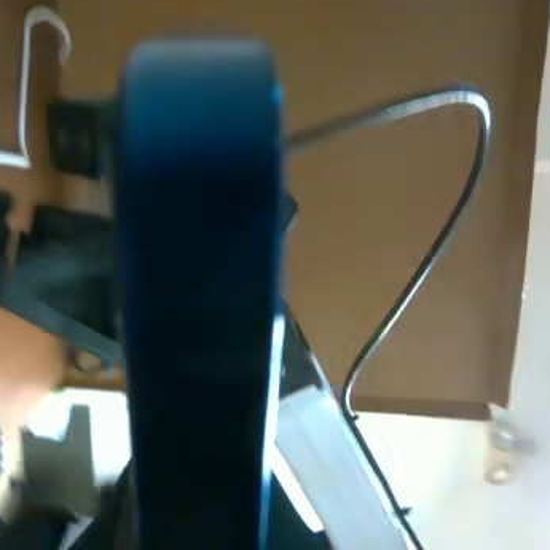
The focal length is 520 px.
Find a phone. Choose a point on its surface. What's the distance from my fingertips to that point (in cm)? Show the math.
Where the fingertips would meet: pixel (198, 447), depth ≈ 9.5 cm
Phone: pixel (200, 263), depth ≈ 5.3 cm
Forward = object depth − fingertip depth = 5.3 − 9.5 = -4.2 cm
Right of the fingertips ≈ 0.1 cm
Down from the fingertips ≈ -3.4 cm
Total distance = √(forward² + right² + down²) = √((-4.2)² + 0.1² + (-3.4)²) = 5.4 cm
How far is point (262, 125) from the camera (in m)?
0.052
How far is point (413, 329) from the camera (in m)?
0.892
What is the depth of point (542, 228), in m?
2.116
